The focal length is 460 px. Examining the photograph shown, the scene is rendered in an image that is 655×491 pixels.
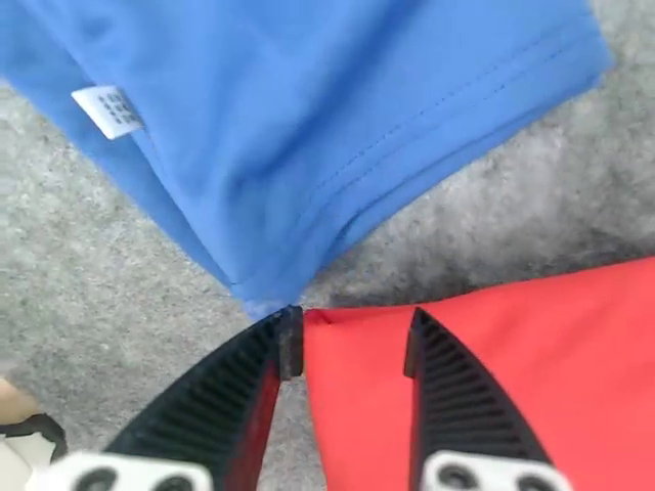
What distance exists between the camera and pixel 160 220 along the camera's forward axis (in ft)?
0.516

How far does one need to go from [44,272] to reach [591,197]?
202mm

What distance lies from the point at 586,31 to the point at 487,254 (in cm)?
8.0

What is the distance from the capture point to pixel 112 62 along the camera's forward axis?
0.133 meters

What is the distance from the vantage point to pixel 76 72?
0.459ft

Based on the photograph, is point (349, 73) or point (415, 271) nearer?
point (349, 73)

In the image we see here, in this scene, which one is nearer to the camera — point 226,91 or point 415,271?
point 226,91

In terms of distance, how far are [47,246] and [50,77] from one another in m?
0.060

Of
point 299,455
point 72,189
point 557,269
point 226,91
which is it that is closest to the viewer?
point 226,91

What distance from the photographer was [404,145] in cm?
15.2

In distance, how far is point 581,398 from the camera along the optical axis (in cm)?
17.1

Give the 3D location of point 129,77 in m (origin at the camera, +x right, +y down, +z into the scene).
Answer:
(-0.060, -0.049, 0.134)

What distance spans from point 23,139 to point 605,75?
0.633ft

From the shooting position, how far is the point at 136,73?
13.4 centimetres

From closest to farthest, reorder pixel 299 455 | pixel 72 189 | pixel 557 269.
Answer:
1. pixel 72 189
2. pixel 557 269
3. pixel 299 455

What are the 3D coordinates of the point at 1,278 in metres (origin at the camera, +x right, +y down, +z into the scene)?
(-0.123, 0.012, 0.168)

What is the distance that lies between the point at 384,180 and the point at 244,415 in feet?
0.302

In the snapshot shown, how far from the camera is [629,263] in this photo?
0.161m

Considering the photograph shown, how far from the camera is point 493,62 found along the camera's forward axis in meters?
0.143

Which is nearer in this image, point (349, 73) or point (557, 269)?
point (349, 73)

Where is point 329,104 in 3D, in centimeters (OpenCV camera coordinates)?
(-0.3, -4.4, 14.3)

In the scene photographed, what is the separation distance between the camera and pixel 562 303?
0.161 metres

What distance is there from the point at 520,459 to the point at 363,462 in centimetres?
10.7
